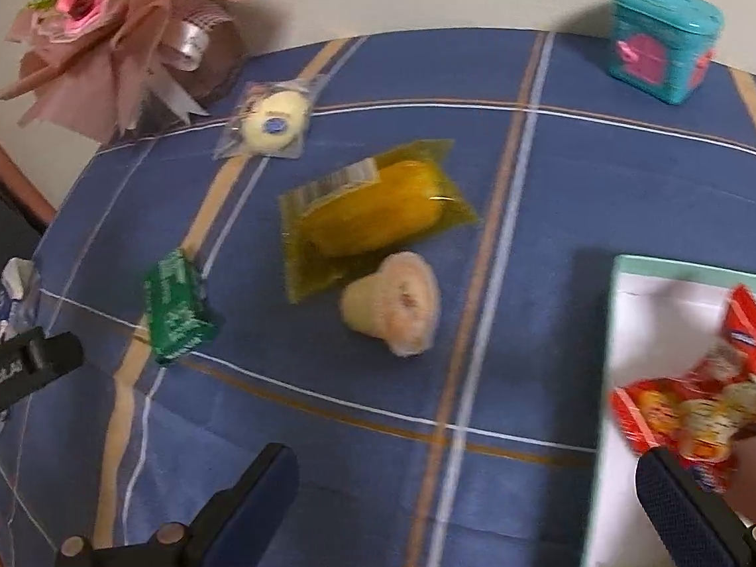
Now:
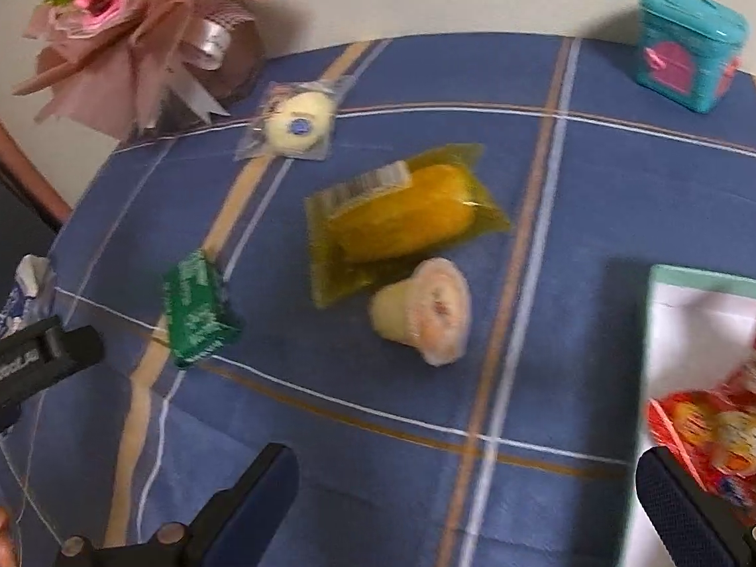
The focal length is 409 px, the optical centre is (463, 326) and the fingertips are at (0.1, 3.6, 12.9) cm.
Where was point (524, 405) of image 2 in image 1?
[491, 394]
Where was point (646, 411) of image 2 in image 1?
[610, 401]
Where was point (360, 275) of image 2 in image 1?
[331, 270]
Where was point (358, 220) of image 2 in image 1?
[328, 216]
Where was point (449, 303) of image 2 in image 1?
[416, 295]
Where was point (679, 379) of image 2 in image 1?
[644, 368]
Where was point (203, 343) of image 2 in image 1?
[183, 340]
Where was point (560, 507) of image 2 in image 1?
[527, 494]
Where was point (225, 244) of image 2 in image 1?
[203, 242]
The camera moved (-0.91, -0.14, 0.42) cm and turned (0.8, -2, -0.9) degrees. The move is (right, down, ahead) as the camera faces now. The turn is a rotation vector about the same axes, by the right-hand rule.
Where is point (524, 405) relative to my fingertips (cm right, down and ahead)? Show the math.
In image 1: (491, 394)
Lens distortion: small
With the camera's turn undone = (491, 394) rotated by (-0.8, 2, 0.9) degrees = (504, 401)
Shift in x = 504 − 524 = -20 px
Pixels from centre = 504 − 463 = 41 px
Depth = (focal length × move right − pixels from centre × move ahead) / shift = (409 × (-0.91) − 41 × 0.42) / (-20) = (-372.19 − 17.22) / (-20) = -389.41 / (-20) = 19.5 cm
Right of the camera = (x − centre x) × depth / focal length = (524 − 463) × 19.5 / 409 = 2.9 cm
Down from the camera = (y − centre y) × depth / focal length = (405 − 326) × 19.5 / 409 = 3.8 cm
Offset = (right, down, depth) − fingertips = (2.9, 3.8, 19.5) − (0.1, 3.6, 12.9) = (2.8, 0.2, 6.6) cm
Between the fingers? no
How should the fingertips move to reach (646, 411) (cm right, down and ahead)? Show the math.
In image 1: (610, 401)
Lens distortion: too large to triangulate
Depth by eye ≈ 16.3 cm
Right of the camera ≈ 8.0 cm
Down from the camera ≈ 3.7 cm
Offset = (right, down, depth) − fingertips = (8.0, 3.7, 16.3) − (0.1, 3.6, 12.9) = (7.9, 0.1, 3.4) cm
Between the fingers? no
